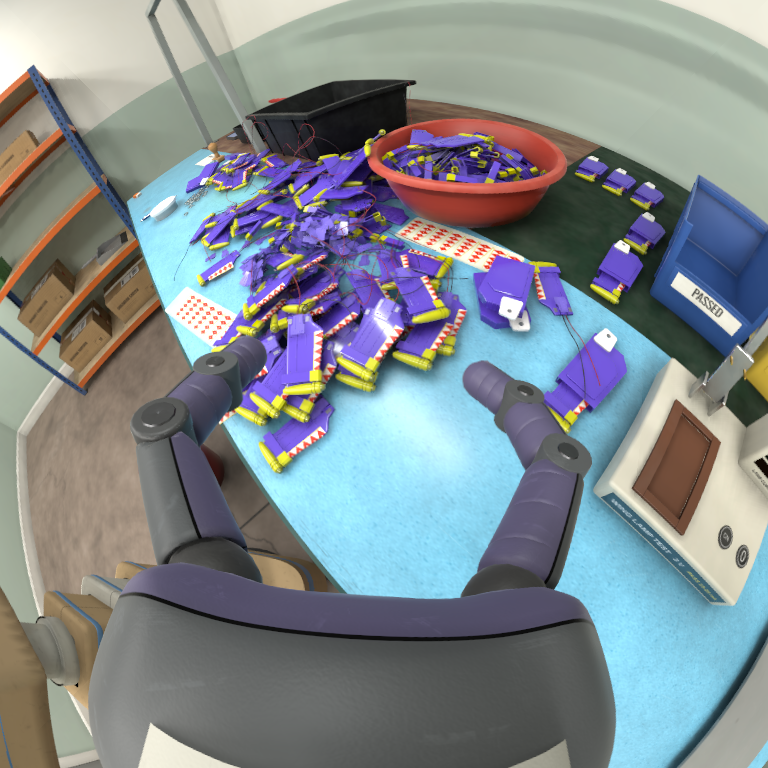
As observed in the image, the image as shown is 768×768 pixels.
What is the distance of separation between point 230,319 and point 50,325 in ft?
6.116

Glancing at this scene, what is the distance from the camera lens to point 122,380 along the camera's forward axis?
149.6cm

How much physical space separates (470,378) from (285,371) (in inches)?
8.91

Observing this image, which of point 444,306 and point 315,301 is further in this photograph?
point 315,301

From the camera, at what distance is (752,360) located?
148 mm

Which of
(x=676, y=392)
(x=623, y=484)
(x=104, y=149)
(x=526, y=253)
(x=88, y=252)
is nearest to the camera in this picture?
(x=623, y=484)

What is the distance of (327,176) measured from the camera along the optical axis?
50.4 cm

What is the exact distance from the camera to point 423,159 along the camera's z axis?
0.396m

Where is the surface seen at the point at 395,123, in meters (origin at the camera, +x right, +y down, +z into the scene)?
(0.028, -0.625, 0.618)

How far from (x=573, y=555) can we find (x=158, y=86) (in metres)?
2.544

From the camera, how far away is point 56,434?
143.1 cm

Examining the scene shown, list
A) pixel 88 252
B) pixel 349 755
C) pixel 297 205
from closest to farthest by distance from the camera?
pixel 349 755 → pixel 297 205 → pixel 88 252

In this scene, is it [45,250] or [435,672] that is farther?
[45,250]

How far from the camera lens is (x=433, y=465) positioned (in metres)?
0.277

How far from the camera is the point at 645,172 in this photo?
0.475 metres

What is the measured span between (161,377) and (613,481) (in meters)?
1.812

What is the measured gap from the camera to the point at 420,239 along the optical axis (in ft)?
1.381

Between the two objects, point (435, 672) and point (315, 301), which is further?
point (315, 301)

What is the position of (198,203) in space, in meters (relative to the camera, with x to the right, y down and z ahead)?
(-0.477, -0.464, 0.665)

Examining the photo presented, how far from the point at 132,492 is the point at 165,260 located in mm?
1190

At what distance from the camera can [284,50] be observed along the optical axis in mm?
972

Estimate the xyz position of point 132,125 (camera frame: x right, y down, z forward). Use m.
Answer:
(-1.486, -1.527, 1.096)

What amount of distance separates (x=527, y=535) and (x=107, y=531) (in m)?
1.811
